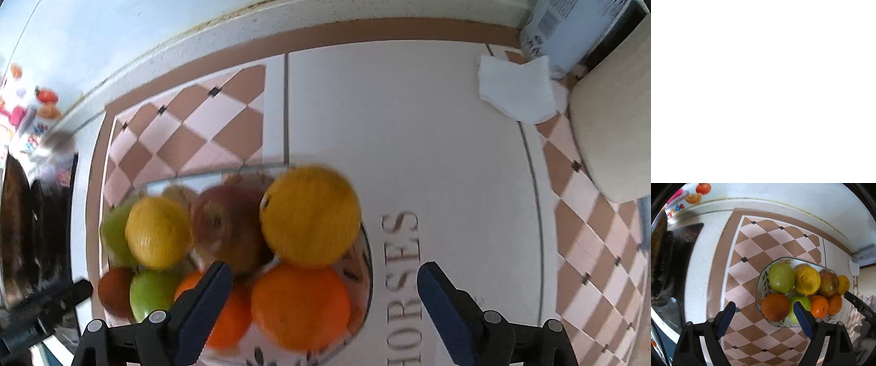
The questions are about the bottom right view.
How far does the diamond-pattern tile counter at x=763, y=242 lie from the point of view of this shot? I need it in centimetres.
21.3
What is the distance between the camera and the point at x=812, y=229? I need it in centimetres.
24.1
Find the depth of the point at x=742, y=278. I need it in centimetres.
19.8
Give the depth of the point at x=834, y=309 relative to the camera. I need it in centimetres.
16.8
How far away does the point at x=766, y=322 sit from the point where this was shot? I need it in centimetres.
19.5
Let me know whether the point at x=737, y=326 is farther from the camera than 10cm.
yes
